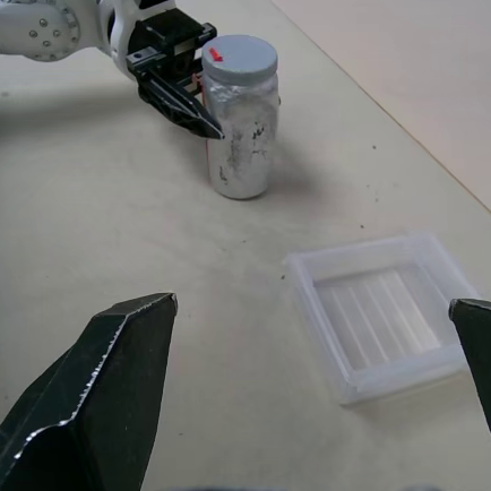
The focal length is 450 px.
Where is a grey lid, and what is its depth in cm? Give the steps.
Position in the image: (248, 63)
Edges: (203, 60), (277, 60)
Size in pixels = 277 - 203 = 74 px
Actual size ~ 4.7 cm
Depth = focal length * actual size / size in pixels = 450 * 4.7 / 74 = 28.6 cm
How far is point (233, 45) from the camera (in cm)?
29.2
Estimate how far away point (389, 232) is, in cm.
35.0
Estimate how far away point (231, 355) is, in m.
0.27
